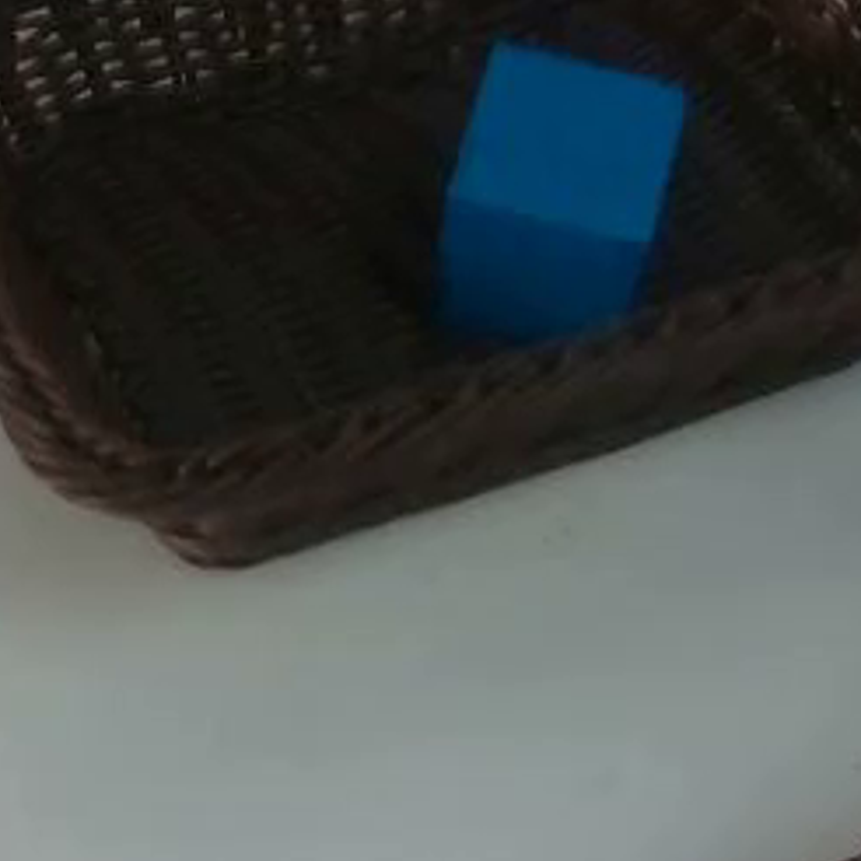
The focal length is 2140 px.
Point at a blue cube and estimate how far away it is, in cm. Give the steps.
Location: (568, 141)
Opposite edges: (454, 181), (651, 230)
Size in the image = √((651 - 454)² + (230 - 181)²) = 203 px
True size ≈ 4.8 cm
Distance = focal length · true size / size in the image = 2140 · 4.8 / 203 = 50.6 cm
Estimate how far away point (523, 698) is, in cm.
50.9
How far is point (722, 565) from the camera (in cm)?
53.3
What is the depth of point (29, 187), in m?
0.566
